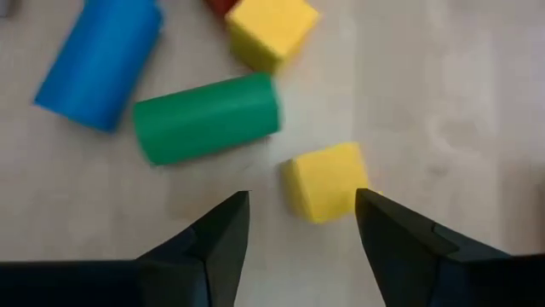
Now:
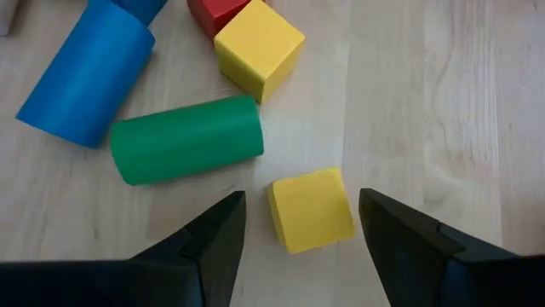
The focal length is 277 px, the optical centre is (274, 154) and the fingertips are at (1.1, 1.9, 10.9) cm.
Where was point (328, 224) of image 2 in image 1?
[347, 195]
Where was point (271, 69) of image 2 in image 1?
[287, 46]
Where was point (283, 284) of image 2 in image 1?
[300, 253]
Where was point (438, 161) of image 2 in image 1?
[442, 133]
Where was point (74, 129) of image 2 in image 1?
[91, 112]
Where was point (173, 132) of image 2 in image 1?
[194, 112]
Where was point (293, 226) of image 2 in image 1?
[310, 200]
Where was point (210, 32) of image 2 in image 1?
[220, 9]
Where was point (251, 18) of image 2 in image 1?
out of view
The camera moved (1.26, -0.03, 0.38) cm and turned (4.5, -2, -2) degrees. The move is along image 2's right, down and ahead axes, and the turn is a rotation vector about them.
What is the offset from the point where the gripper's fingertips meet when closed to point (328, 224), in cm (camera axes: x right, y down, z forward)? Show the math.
Match in image 1: (347, 195)
Lens distortion: small
Without the rotation = (347, 195) rotated by (-4.5, 2, 2) degrees = (357, 221)
Shift in x = 357 - 328 = 29 px
Pixels from centre = 357 - 274 = 83 px
Depth = (focal length × move right - pixels from centre × move ahead) / shift = (277 × 1.26 - 83 × 0.38) / 29 = (349.02 - 31.54) / 29 = 317.48 / 29 = 10.9 cm
Right of the camera = (x - centre x) × depth / focal length = (328 - 274) × 10.9 / 277 = 2.1 cm
Down from the camera = (y - centre y) × depth / focal length = (224 - 154) × 10.9 / 277 = 2.8 cm
From the fingertips = (right, down, depth) - fingertips = (2.1, 2.8, 10.9) - (1.1, 1.9, 10.9) = (1.0, 0.9, 0.0) cm
Between the fingers? yes
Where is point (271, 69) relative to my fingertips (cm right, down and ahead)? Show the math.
Match in image 1: (287, 46)
Lens distortion: small
Without the rotation = (287, 46) rotated by (-4.5, 2, 2) degrees = (300, 71)
Shift in x = 300 - 271 = 29 px
Pixels from centre = 300 - 274 = 26 px
Depth = (focal length × move right - pixels from centre × move ahead) / shift = (277 × 1.26 - 26 × 0.38) / 29 = (349.02 - 9.88) / 29 = 339.14 / 29 = 11.7 cm
Right of the camera = (x - centre x) × depth / focal length = (271 - 274) × 11.7 / 277 = -0.1 cm
Down from the camera = (y - centre y) × depth / focal length = (69 - 154) × 11.7 / 277 = -3.6 cm
From the fingertips = (right, down, depth) - fingertips = (-0.1, -3.6, 11.7) - (1.1, 1.9, 10.9) = (-1.2, -5.5, 0.8) cm
Between the fingers? no
